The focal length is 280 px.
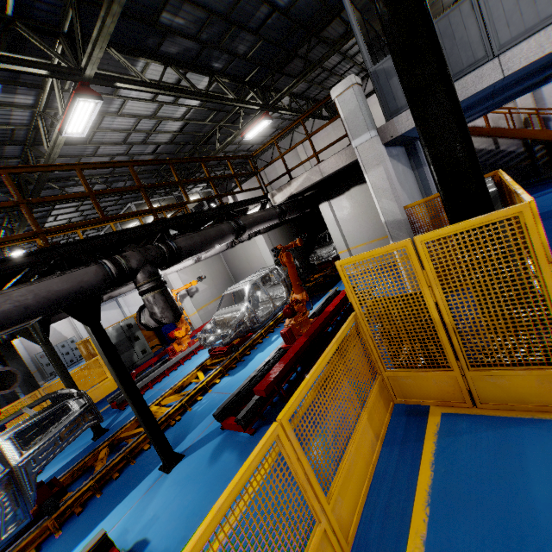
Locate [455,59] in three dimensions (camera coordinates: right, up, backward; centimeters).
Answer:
(353, 426, -542)

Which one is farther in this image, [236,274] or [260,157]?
[260,157]

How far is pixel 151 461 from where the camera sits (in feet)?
17.2

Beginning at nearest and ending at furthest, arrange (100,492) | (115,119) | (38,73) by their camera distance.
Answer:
(100,492) < (38,73) < (115,119)

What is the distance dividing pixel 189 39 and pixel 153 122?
4.27 meters

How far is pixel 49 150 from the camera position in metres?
8.59

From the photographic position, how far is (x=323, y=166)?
298 inches

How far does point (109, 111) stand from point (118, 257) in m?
8.11

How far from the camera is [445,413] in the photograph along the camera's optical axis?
137 inches

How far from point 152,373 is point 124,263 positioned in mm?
6712

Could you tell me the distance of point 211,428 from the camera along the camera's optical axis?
543 cm

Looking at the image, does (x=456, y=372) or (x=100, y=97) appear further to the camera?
(x=100, y=97)

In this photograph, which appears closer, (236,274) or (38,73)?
(38,73)

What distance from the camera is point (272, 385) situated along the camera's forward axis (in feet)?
16.0

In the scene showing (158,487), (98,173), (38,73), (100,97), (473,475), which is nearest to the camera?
(473,475)

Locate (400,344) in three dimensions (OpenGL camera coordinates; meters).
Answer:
(1.64, -0.90, -3.64)

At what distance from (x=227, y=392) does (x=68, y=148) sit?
36.3 feet

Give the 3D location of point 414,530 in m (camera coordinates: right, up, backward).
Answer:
(1.25, -2.29, -2.48)

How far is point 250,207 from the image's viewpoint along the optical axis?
371 inches

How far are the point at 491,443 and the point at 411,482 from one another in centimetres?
93

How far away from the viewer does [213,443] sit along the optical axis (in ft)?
16.2

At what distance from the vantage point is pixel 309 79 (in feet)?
45.2

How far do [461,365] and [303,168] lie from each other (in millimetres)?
19288
